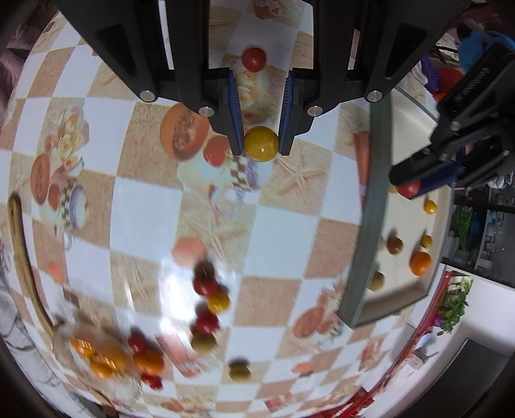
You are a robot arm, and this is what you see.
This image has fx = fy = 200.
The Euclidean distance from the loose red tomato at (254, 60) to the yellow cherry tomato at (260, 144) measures 89 mm.
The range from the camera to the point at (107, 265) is 134 mm.
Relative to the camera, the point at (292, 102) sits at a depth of 75 mm.
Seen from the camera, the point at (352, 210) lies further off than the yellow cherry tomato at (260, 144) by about 85 mm.
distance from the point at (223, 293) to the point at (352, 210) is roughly 154 mm
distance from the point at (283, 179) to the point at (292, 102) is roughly 100 mm
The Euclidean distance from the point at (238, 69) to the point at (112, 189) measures 152 mm.
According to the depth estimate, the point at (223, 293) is 161 mm from the camera.
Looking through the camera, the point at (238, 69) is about 150 mm away.
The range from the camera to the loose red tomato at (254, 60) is 137 mm.
